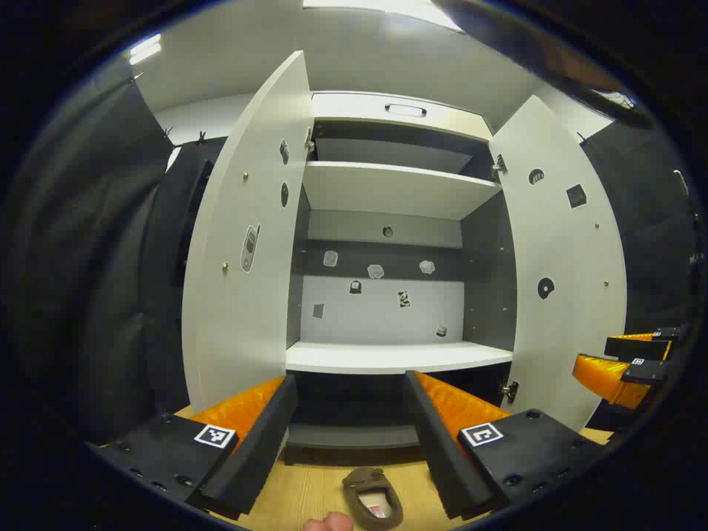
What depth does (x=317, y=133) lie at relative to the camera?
59.8 cm

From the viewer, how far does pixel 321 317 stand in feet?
2.351

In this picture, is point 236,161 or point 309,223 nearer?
point 236,161

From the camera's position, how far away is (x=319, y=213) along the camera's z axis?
2.514 feet

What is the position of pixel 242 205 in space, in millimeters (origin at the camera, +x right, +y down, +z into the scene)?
(-105, -65, 200)

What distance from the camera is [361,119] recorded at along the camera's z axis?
526 mm

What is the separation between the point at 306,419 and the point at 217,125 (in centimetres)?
161.1

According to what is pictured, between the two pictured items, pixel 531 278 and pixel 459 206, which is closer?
pixel 531 278

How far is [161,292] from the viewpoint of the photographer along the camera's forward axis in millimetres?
754

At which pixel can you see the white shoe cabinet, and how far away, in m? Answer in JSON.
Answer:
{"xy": [394, 357], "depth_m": 0.481}

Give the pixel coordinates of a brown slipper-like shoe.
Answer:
(373, 498)

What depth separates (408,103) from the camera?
21.46 inches

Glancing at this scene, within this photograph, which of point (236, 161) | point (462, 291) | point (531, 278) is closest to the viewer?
point (236, 161)

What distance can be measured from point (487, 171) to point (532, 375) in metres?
0.603

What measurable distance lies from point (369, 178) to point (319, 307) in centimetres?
45.6

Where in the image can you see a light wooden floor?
(313, 494)

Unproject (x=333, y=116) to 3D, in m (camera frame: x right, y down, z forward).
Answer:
(-0.052, -0.460, 0.524)

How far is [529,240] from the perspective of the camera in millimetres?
396

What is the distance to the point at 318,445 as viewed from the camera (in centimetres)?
35.3

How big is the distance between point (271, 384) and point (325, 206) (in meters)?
0.696
